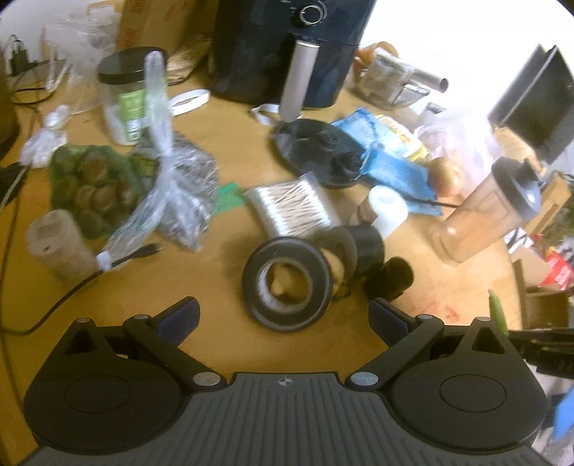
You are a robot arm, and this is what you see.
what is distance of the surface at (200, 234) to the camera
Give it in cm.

about 24 centimeters

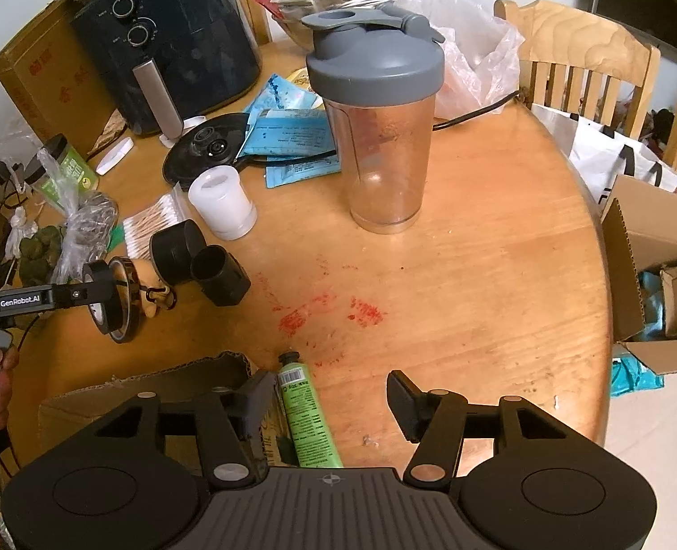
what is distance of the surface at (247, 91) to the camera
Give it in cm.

about 51 centimeters

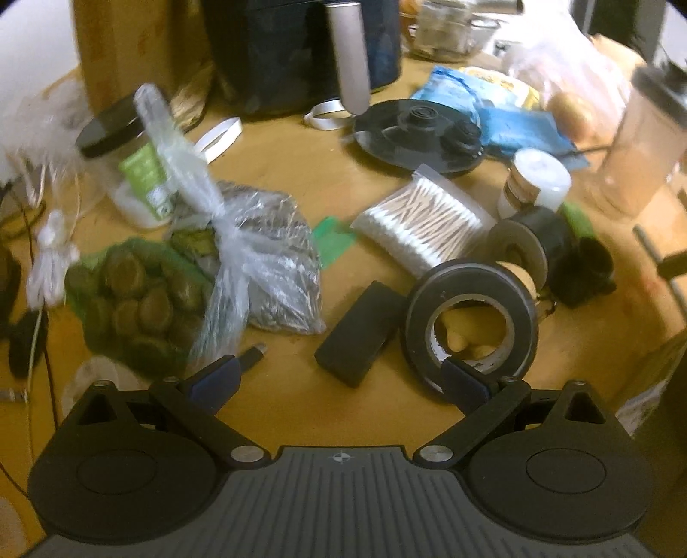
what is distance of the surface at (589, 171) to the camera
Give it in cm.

about 26 centimeters

